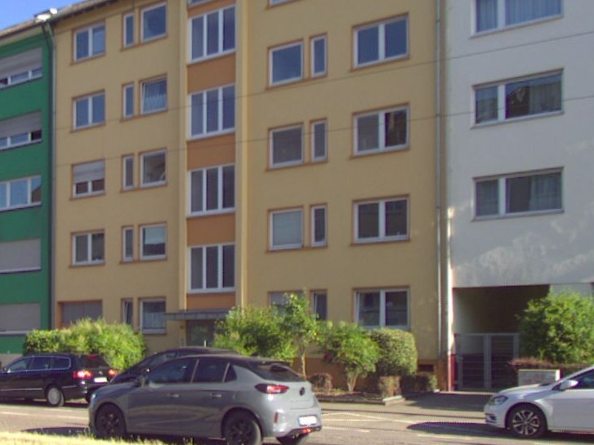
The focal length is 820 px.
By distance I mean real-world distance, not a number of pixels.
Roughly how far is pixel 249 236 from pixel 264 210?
102cm

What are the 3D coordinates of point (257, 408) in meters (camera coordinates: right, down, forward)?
(-0.54, 2.59, 11.71)

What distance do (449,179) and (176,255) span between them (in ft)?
33.8

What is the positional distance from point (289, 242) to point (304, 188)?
6.21ft

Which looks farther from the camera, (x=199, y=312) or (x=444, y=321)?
(x=199, y=312)

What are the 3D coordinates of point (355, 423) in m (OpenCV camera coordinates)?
(0.81, 2.71, 11.57)

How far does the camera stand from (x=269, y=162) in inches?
1184

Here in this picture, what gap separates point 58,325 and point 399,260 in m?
15.0

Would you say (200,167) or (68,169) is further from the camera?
(68,169)

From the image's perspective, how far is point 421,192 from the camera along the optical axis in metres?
27.5

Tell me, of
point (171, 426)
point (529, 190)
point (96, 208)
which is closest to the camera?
point (171, 426)

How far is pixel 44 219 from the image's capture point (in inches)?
1365

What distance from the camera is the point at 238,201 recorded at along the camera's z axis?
29950 millimetres

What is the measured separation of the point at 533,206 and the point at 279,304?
8516 mm

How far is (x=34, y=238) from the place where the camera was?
1369 inches

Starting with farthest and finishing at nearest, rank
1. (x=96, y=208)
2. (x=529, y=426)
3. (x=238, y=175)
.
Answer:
(x=96, y=208), (x=238, y=175), (x=529, y=426)

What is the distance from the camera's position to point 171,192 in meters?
31.7

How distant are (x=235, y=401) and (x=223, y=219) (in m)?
18.6

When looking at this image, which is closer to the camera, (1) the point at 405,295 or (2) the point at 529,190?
(2) the point at 529,190

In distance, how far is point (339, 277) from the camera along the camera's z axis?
1112 inches

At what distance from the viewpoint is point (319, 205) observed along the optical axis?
95.1 feet

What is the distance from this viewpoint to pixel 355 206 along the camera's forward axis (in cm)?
2849

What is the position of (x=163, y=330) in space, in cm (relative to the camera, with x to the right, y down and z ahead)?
(-543, 430, 3346)
